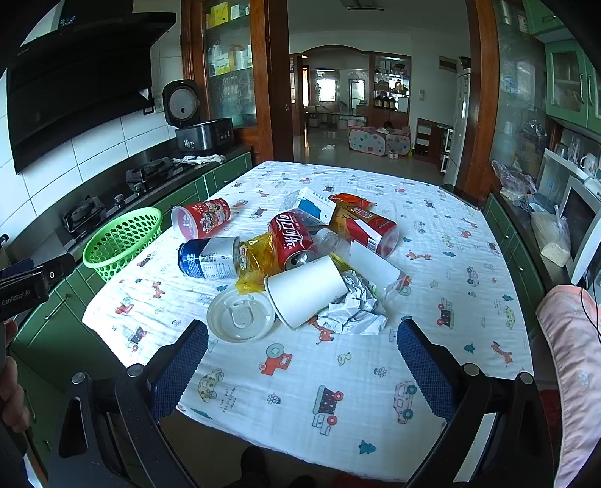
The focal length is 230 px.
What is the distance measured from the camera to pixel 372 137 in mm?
3567

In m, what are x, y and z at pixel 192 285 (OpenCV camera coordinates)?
(-0.183, 0.068, 0.361)

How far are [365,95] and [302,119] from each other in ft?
5.015

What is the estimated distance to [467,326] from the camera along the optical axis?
0.268 m

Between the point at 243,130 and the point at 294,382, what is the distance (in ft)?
4.564

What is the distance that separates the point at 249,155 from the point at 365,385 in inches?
51.85

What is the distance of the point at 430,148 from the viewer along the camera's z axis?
3539 mm

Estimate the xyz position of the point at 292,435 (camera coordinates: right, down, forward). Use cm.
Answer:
(-0.8, 19.5, 18.0)

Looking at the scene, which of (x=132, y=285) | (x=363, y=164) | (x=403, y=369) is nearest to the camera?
(x=403, y=369)

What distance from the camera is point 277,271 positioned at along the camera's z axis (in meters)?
0.330

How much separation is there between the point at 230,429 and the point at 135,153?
1.463 m

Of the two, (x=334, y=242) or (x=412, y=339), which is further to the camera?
(x=334, y=242)

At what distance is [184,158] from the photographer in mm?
1122

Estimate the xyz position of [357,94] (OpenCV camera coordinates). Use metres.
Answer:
(1.263, -3.351, 4.322)

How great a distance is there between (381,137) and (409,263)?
149.02 inches

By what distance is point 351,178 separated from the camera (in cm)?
70.1

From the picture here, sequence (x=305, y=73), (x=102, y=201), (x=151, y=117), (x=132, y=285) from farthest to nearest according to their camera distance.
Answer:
1. (x=305, y=73)
2. (x=151, y=117)
3. (x=102, y=201)
4. (x=132, y=285)

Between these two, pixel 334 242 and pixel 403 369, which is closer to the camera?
pixel 403 369

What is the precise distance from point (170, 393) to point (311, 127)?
600.8 centimetres

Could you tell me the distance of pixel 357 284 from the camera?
276mm

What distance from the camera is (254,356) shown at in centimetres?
25.9

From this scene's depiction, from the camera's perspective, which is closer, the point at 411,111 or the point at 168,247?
the point at 168,247

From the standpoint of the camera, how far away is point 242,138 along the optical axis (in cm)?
130.6
